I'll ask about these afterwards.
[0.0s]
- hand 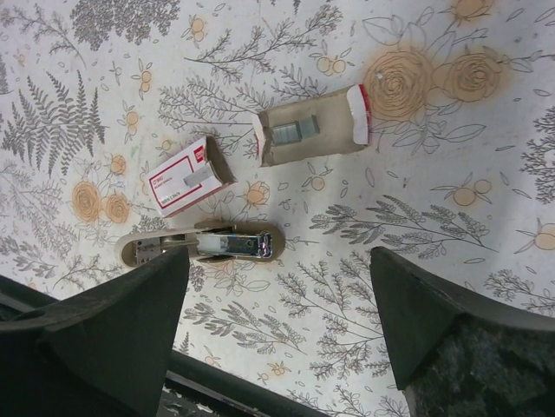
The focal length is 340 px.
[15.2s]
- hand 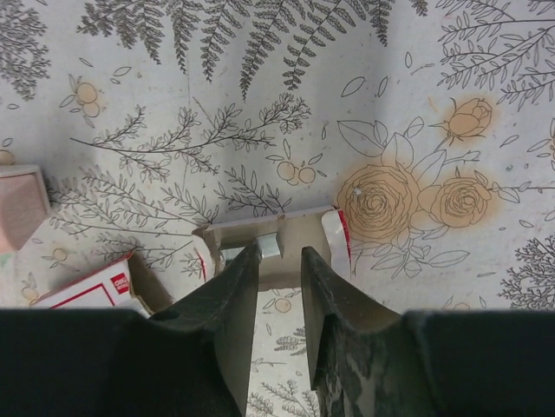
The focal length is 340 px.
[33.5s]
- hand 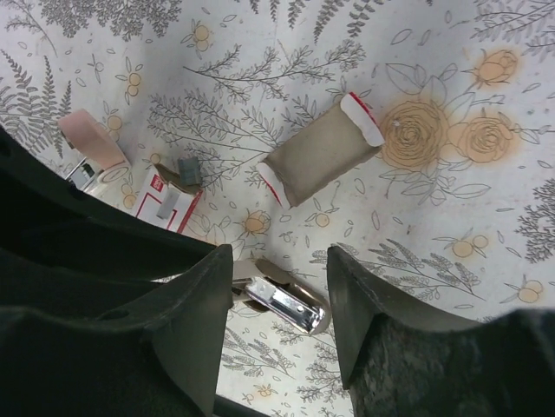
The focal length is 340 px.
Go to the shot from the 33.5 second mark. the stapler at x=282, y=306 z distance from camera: 22.5 centimetres
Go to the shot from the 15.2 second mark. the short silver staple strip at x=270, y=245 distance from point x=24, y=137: 13.9 centimetres
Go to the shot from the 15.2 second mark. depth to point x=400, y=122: 15.8 centimetres
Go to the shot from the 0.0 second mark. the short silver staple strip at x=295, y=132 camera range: 22.6 centimetres
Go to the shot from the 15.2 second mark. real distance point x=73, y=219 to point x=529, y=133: 23.5 centimetres
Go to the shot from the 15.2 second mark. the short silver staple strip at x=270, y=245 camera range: 17.8 centimetres
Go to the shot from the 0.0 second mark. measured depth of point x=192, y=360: 29.9 centimetres
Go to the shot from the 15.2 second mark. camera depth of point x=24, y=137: 17.5 centimetres
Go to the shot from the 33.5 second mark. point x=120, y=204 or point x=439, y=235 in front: Point x=439, y=235
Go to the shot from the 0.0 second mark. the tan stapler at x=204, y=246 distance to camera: 24.8 centimetres
